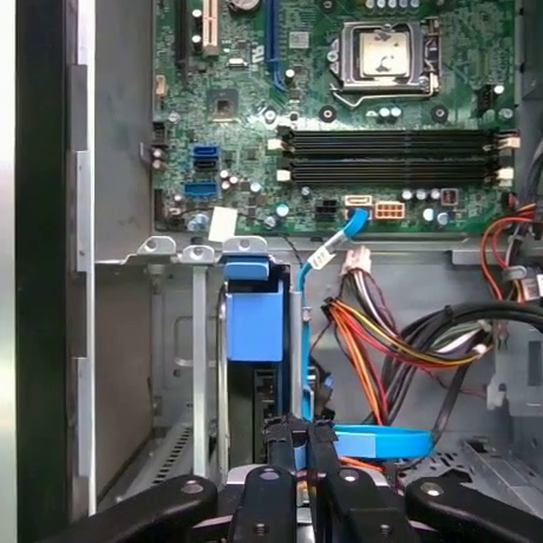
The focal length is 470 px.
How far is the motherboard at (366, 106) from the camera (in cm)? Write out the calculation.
True size ~ 24.8 cm
Edge pixels: (155, 106), (514, 106)
Apparent size = 514 - 155 = 359 px
Distance = focal length * true size / apparent size = 470 * 24.8 / 359 = 32.5 cm
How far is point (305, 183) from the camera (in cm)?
31.7
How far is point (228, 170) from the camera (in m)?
0.322
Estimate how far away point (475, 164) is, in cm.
31.1
